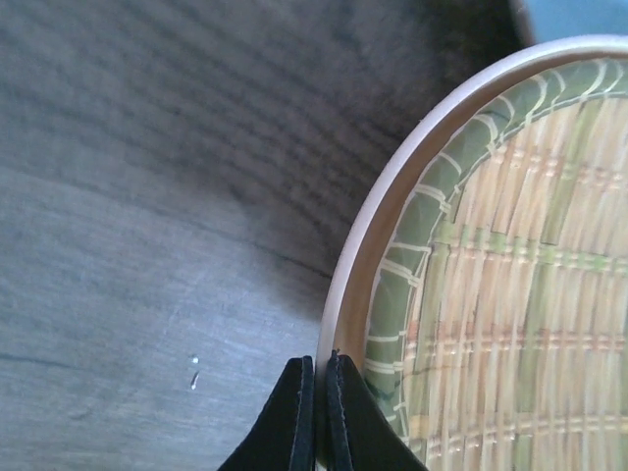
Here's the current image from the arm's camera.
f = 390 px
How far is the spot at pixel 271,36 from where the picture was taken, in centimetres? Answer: 11.9 centimetres
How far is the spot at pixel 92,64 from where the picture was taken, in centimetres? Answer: 10.6 centimetres
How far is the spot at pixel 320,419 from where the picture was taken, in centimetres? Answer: 8.0 centimetres
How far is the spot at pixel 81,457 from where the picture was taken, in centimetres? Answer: 14.5 centimetres
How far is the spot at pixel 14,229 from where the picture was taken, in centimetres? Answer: 11.4 centimetres
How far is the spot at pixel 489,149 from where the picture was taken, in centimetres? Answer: 10.0 centimetres
